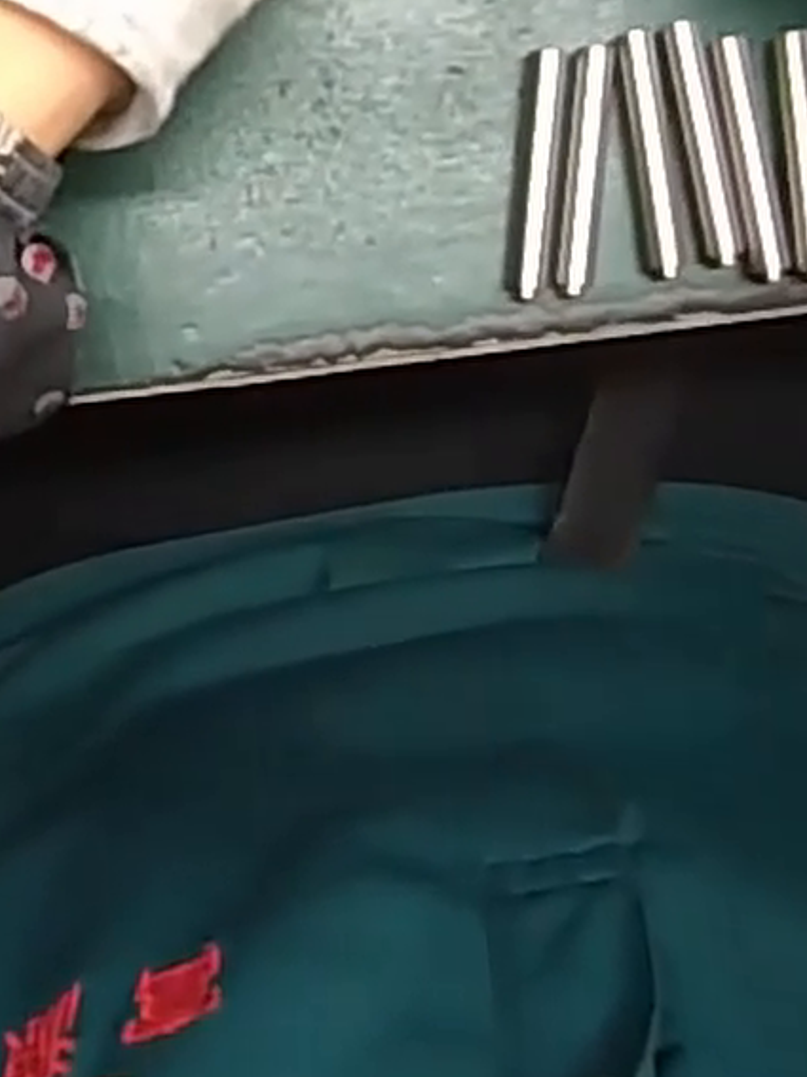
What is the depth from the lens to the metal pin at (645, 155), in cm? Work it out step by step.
Edges: (634, 29), (666, 281)
True size across the view ≈ 5.0 cm
Size in the image = √((666 - 634)² + (281 - 29)²) = 254 px
Focal length ≈ 1470 px
Depth = focal length × true size / size in the image = 1470 × 5.0 / 254 = 28.9 cm
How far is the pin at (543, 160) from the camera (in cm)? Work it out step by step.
Edges: (548, 48), (534, 299)
True size across the view ≈ 5.0 cm
Size in the image = √((548 - 534)² + (299 - 48)²) = 251 px
Depth = focal length × true size / size in the image = 1470 × 5.0 / 251 = 29.3 cm
